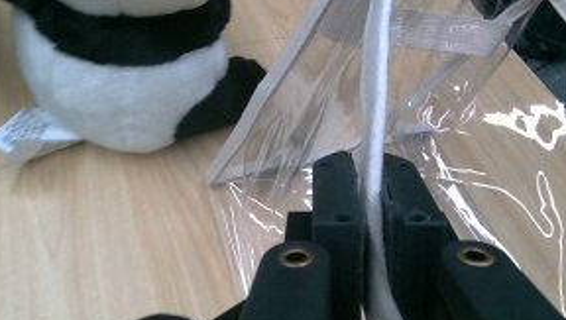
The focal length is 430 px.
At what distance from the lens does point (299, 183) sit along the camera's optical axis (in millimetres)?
328

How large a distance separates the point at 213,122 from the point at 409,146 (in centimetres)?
16.9

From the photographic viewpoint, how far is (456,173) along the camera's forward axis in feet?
1.155

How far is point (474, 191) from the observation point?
1.126ft

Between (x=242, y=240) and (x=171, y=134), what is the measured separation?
89 millimetres

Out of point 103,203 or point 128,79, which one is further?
point 103,203

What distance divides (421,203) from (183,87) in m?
0.229

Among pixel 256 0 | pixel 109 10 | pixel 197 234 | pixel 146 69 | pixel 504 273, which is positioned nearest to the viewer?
pixel 504 273

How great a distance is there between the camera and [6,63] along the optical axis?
35.8 cm

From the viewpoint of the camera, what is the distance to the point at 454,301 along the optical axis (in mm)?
63

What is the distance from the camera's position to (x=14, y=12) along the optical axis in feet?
0.919

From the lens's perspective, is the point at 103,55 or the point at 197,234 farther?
the point at 197,234

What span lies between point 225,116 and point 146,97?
5.9 cm

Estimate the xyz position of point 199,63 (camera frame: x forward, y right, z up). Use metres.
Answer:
(0.283, -0.053, 0.063)

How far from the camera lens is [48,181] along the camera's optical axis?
11.98 inches

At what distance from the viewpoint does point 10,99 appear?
338 millimetres

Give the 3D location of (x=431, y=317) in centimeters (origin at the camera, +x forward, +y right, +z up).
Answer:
(7.6, 2.7, -2.9)

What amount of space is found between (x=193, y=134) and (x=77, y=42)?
0.094 metres

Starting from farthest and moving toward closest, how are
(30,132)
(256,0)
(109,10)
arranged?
1. (256,0)
2. (30,132)
3. (109,10)

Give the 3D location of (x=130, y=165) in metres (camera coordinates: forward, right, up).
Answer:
(0.317, -0.108, -0.004)

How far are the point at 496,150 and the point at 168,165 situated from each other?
0.934 feet

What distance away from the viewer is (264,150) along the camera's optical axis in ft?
1.095

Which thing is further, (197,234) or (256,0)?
(256,0)
